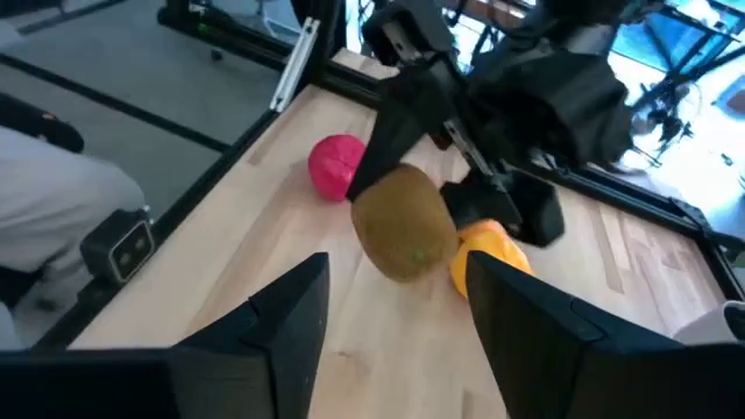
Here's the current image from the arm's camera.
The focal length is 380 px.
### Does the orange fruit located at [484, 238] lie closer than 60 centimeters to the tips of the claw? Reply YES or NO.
YES

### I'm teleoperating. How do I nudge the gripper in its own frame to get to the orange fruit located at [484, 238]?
10.9 centimeters right, 11.7 centimeters down, 26.8 centimeters forward

